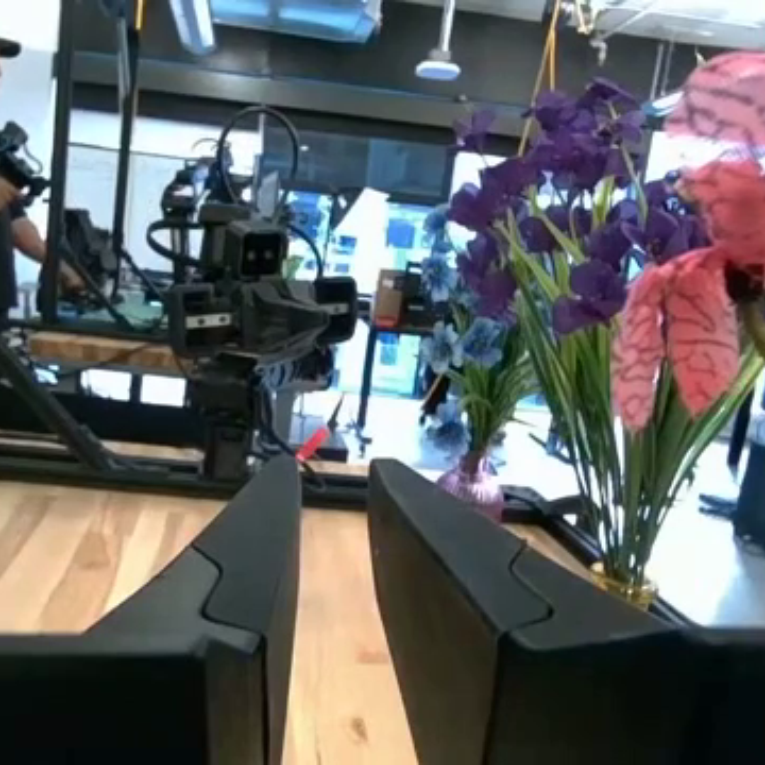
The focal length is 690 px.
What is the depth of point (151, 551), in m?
0.616
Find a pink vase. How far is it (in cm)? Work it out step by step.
Location: (472, 474)
Edges: (454, 466), (503, 495)
Size in pixels = √((503 − 454)² + (495 − 466)²) = 57 px
Real size ≈ 4.8 cm
Distance from the camera = focal length × real size ÷ size in pixels = 690 × 4.8 ÷ 57 = 58.1 cm
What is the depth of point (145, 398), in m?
1.853
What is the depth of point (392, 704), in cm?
43.5
